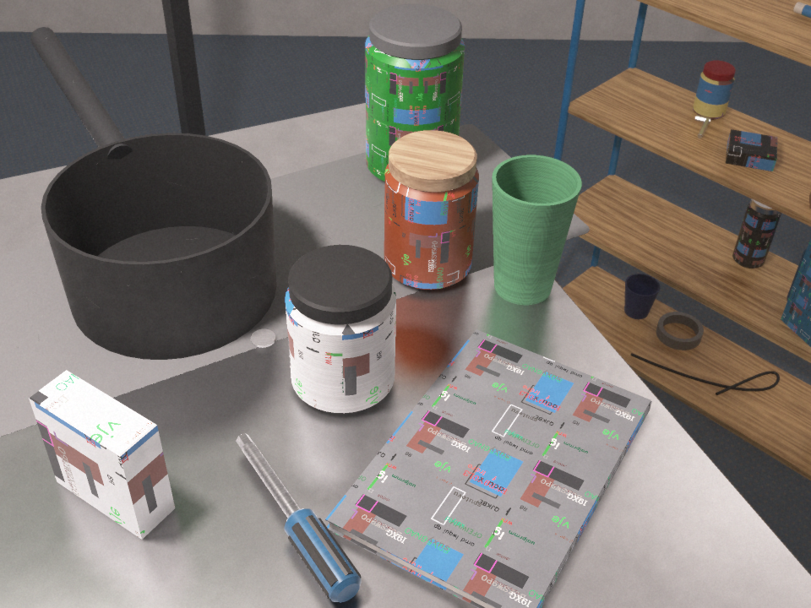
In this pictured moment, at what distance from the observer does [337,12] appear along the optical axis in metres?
3.130

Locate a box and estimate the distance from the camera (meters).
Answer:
(104, 453), 0.583 meters

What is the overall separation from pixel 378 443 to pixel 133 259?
0.934 ft

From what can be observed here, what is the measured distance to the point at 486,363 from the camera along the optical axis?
0.738 m

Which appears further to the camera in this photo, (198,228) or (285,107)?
(285,107)

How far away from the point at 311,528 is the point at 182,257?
0.692 ft

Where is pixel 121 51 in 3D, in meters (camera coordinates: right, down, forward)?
(-0.883, -0.783, 3.074)

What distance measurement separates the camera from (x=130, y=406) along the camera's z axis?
712 mm

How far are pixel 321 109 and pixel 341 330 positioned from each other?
227.3 cm

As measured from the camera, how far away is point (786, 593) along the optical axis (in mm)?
608

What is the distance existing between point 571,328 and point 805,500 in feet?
4.137

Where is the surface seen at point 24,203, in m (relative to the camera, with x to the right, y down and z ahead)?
(-0.344, -0.090, 0.892)

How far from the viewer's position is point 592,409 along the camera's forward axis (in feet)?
2.315

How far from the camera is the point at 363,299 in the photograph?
0.650 meters

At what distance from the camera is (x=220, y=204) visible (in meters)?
0.844

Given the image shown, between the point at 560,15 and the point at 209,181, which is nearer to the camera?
the point at 209,181

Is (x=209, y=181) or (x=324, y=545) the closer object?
(x=324, y=545)

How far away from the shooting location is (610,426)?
69.4 centimetres

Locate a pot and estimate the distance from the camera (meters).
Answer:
(157, 222), 0.857 meters
